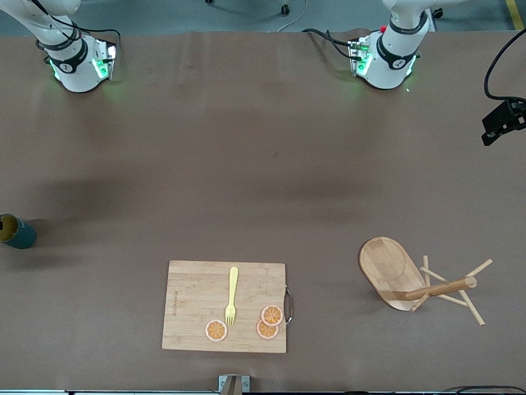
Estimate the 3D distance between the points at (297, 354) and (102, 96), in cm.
102.6
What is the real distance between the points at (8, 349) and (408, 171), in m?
1.268
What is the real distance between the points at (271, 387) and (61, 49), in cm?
113.5
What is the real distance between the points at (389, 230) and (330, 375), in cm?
44.3
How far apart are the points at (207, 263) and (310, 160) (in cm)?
46.2
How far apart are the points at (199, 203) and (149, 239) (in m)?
0.185
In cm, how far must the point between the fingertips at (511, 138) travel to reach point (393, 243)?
48.6
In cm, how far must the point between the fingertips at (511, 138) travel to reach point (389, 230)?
49.1
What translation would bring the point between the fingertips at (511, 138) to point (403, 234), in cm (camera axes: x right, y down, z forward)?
2.1, 20.5, 44.6
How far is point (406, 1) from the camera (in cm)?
95.2
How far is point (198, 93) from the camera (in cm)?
127.6
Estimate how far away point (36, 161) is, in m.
1.204
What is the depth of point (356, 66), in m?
1.289
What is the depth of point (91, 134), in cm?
123.6
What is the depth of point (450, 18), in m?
2.446
